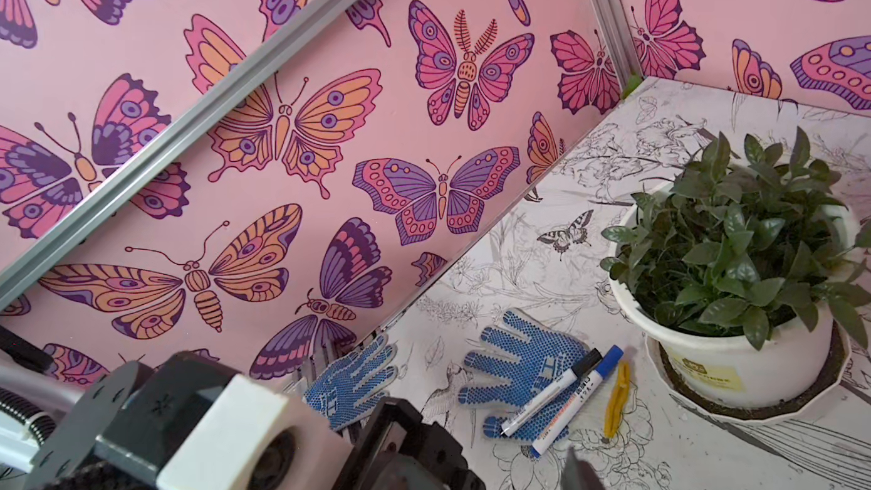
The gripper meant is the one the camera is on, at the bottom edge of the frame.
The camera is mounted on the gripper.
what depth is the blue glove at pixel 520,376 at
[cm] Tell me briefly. 51.1 centimeters from the camera.
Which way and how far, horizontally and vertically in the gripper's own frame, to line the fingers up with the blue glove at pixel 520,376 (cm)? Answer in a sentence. Move the gripper 4.7 centimeters to the right and 27.4 centimeters down.
